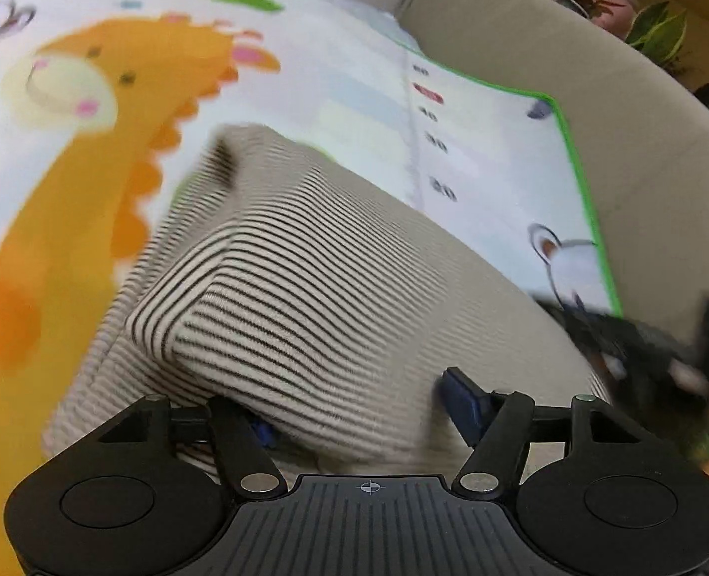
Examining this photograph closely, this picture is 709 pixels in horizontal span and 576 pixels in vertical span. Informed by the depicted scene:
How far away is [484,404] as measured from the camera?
0.109 m

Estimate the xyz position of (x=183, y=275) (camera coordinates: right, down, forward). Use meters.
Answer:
(-0.048, -0.004, 0.098)

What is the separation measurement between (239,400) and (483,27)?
96.9cm

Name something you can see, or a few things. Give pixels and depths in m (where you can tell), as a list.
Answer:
- striped garment (288, 274)
- play mat (493, 154): 0.512 m

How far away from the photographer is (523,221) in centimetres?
43.0

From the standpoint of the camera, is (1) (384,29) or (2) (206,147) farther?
(1) (384,29)

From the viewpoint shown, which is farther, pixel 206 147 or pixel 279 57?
pixel 279 57

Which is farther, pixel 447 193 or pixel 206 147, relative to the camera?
pixel 447 193

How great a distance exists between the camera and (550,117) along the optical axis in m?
0.523

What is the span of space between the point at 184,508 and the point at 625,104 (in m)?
0.652

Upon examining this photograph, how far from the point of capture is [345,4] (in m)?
0.769

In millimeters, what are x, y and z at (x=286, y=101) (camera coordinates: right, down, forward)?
(-63, -170, 309)

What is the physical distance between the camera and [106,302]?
0.142m

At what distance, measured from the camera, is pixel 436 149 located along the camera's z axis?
1.347ft

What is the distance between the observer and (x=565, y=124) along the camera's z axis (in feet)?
1.644

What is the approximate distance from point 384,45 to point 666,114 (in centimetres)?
51.3

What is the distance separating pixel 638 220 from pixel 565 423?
0.461 metres

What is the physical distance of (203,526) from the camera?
0.158 ft
